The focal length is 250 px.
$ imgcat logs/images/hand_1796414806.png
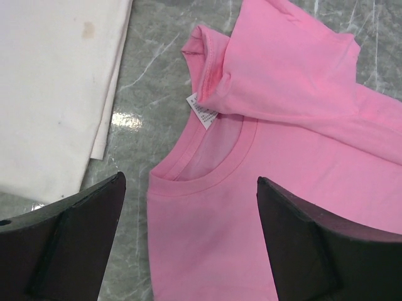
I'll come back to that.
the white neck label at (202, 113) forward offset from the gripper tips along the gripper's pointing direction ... 0.130 meters
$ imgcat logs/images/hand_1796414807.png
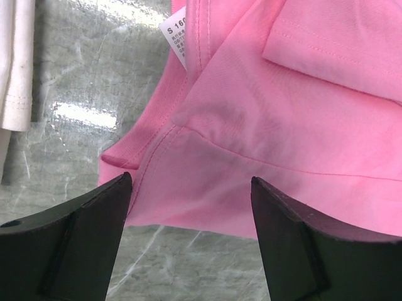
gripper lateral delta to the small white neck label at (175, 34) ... 0.009 meters to the left
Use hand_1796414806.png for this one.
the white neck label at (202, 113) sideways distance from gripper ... 0.006 meters to the right
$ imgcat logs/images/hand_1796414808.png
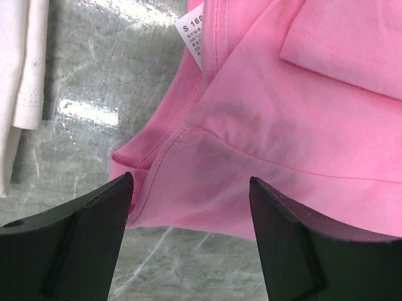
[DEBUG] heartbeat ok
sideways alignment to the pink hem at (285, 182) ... 0.065 meters to the right
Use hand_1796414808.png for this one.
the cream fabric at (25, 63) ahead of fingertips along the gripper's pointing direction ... 0.034 meters
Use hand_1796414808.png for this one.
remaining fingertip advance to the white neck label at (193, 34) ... 0.058 meters
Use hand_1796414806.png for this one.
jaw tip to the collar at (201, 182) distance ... 0.136 meters
